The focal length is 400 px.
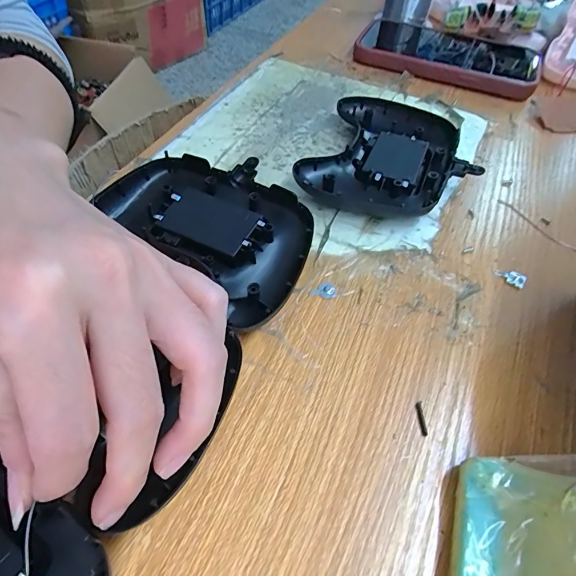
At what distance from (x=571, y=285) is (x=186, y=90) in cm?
188.4

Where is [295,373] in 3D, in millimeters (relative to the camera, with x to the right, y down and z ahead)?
(3, 41, 188)

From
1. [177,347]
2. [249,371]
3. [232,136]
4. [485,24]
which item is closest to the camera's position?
[177,347]

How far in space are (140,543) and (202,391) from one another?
6.7 cm

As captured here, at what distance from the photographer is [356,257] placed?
23.6 centimetres

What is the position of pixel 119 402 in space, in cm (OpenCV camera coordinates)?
(-4.9, 3.3, 11.1)

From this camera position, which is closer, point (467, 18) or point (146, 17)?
point (467, 18)

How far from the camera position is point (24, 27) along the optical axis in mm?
256

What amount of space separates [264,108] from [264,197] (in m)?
0.129

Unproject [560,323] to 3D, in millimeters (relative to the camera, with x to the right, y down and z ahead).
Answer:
(147, 20, 219)

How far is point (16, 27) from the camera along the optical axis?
0.253 m

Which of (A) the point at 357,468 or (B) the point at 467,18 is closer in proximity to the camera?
(A) the point at 357,468

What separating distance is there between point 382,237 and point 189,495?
17.5 cm

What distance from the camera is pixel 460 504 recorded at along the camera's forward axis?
14.8cm

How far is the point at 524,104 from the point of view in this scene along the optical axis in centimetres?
36.8

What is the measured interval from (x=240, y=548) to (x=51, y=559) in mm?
65

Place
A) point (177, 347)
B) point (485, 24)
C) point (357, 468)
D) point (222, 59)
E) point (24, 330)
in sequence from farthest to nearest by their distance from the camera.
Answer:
point (222, 59) → point (485, 24) → point (357, 468) → point (177, 347) → point (24, 330)

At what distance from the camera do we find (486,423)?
18.0 centimetres

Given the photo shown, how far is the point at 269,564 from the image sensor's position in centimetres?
13.9

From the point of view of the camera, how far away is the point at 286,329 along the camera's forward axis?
7.94 inches

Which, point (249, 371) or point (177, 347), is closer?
point (177, 347)

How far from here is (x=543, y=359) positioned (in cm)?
20.5
